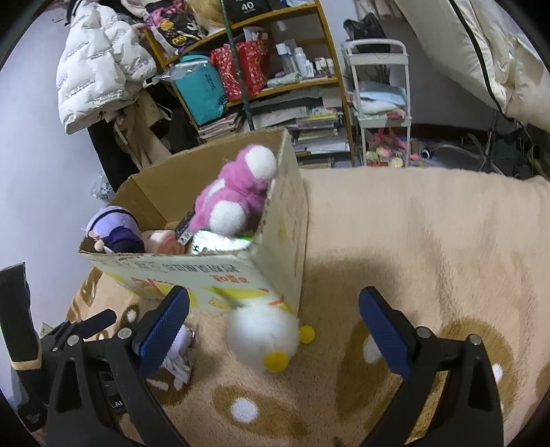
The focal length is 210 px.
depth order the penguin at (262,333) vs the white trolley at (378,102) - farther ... the white trolley
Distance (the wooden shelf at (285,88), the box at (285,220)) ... 77.1 cm
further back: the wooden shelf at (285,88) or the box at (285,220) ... the wooden shelf
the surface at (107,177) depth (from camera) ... 80.5 cm
